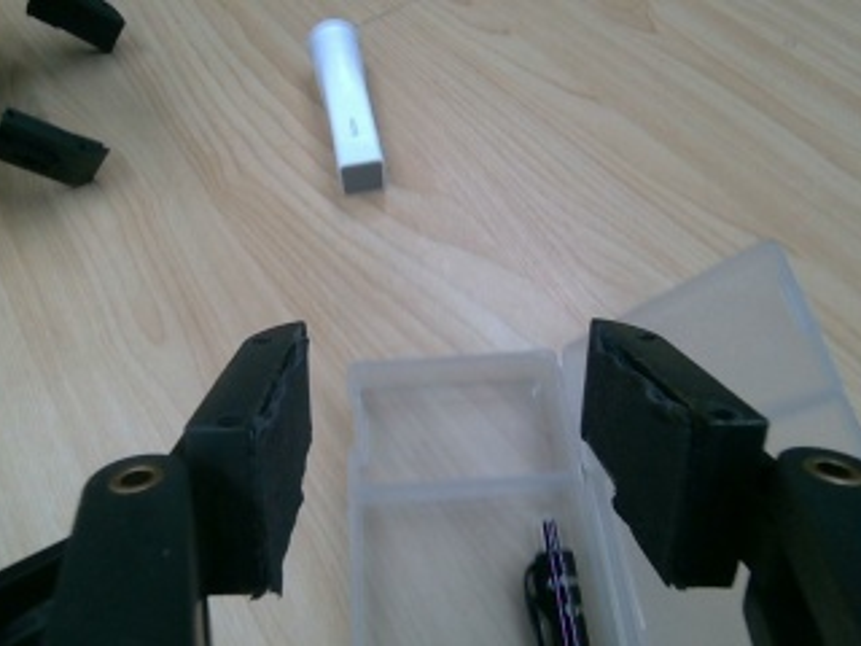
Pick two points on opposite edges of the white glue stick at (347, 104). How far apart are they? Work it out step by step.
Real size ≈ 2.0 cm
Endpoints: (325, 109), (370, 100)
Size in pixels = √((370 − 325)² + (109 − 100)²) = 46 px
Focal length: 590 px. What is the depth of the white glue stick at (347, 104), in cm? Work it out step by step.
Depth = focal length × real size ÷ size in pixels = 590 × 2.0 ÷ 46 = 25.7 cm
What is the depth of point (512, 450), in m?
0.20
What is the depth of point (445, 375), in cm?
21.5
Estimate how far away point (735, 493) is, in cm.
7.1
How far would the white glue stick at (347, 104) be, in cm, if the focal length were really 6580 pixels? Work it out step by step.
Depth = focal length × real size ÷ size in pixels = 6580 × 2.0 ÷ 46 = 286.1 cm
